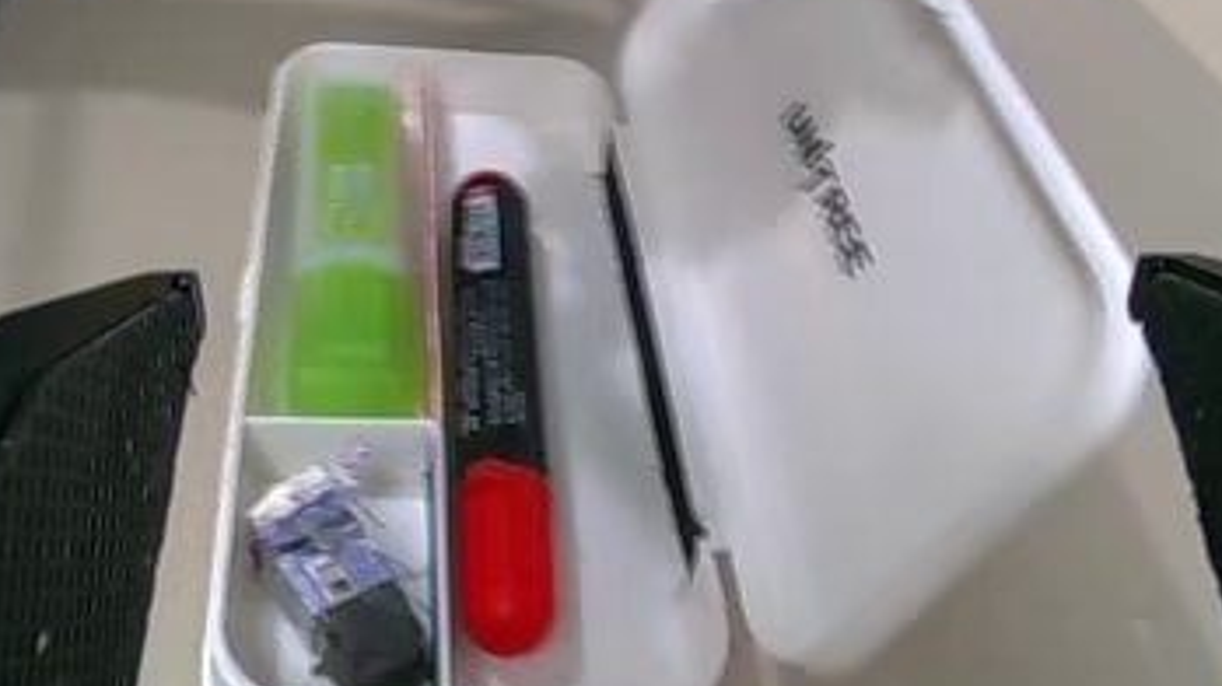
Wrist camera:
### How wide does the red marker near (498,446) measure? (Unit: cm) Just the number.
1.8

